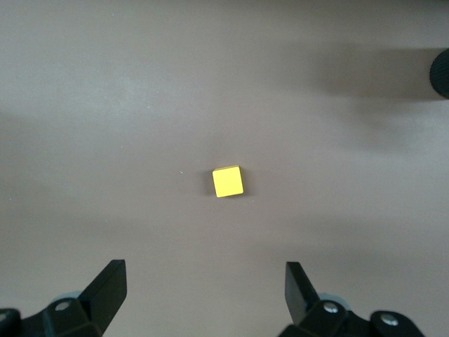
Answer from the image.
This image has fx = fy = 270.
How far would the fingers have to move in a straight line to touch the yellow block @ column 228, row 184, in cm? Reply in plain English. The Euclidean distance from the gripper fingertips to the yellow block @ column 228, row 184 is 34 centimetres.
